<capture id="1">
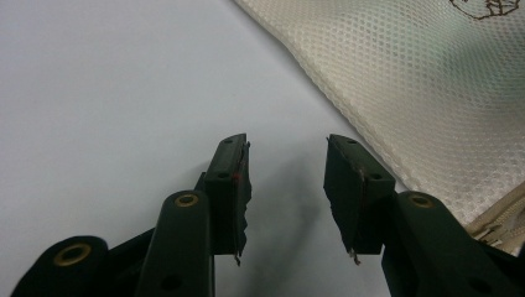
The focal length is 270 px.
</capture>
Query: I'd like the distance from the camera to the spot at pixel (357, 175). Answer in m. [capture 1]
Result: approx. 0.076 m
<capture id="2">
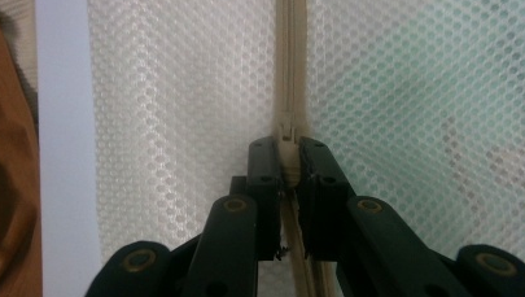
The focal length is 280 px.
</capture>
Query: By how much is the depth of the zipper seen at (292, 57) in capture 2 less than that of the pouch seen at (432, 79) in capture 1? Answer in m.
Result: 0.058 m
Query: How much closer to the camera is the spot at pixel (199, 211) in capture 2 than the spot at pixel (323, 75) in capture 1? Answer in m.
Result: 0.040 m
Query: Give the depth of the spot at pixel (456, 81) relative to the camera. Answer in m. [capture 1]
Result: approx. 0.157 m
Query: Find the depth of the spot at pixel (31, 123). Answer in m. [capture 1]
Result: approx. 0.133 m
